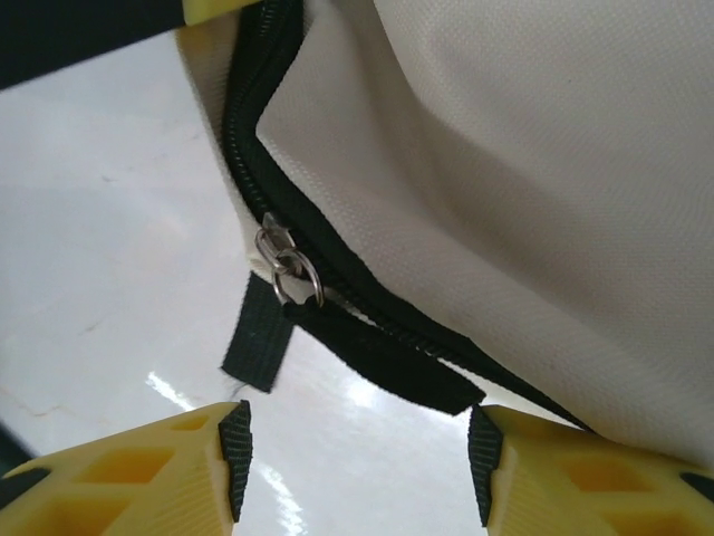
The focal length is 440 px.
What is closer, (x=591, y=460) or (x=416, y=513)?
(x=591, y=460)

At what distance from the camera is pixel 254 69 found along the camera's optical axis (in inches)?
4.35

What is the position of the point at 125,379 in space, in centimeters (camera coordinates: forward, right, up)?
(21.3, -11.2, -5.5)

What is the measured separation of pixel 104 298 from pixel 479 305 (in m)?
0.19

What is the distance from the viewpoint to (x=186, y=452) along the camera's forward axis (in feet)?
0.23

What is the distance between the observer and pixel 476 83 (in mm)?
117

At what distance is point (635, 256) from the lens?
0.11m

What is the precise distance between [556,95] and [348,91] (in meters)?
0.05

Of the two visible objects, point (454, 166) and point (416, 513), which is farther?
point (416, 513)

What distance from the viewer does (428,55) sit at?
0.12 meters

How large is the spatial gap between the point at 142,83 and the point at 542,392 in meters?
0.19

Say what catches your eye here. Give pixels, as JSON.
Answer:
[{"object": "metal ring", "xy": [295, 277]}]

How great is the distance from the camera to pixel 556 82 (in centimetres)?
11.1

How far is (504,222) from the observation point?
124 millimetres

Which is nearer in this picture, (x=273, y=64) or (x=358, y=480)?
(x=273, y=64)

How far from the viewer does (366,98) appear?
118 millimetres

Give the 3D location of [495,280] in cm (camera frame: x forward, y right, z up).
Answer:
(8.1, 2.7, -0.3)

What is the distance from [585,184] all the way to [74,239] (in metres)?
0.22
